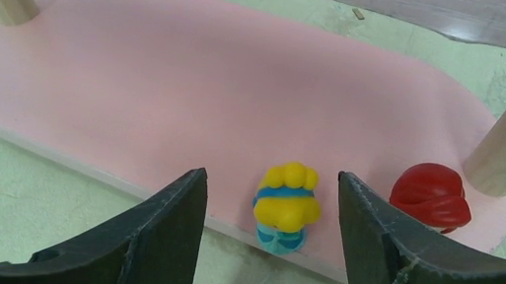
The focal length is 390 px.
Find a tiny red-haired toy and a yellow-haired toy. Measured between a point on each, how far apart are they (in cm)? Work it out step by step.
Tiny red-haired toy: pixel (428, 191), depth: about 17.1 cm
Yellow-haired toy: pixel (285, 204), depth: about 16.2 cm
Difference in the image plane: about 6.4 cm
Depth difference = 17.1 - 16.2 = 0.9 cm
Distance = sqrt(difference in the image plane^2 + depth difference^2) = sqrt(6.4^2 + 0.9^2) = 6.5 cm
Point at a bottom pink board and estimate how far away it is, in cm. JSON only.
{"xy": [139, 81], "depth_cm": 26.2}
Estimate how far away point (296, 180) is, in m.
0.17
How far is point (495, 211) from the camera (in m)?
0.22
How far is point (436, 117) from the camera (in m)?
0.26
